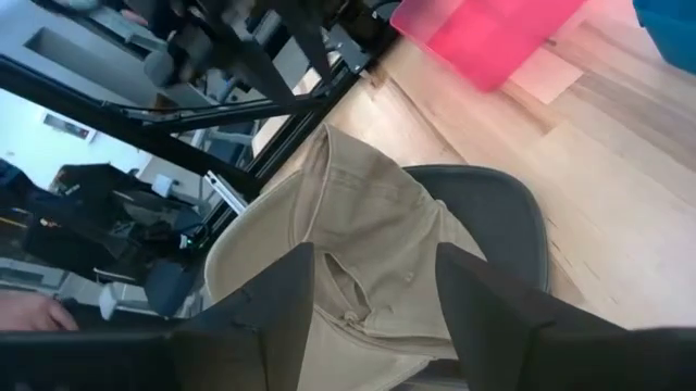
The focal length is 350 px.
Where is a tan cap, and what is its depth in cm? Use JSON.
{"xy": [359, 239], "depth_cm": 27.8}
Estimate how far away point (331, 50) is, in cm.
70.8
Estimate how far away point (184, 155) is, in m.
0.617
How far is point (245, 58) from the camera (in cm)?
25.6
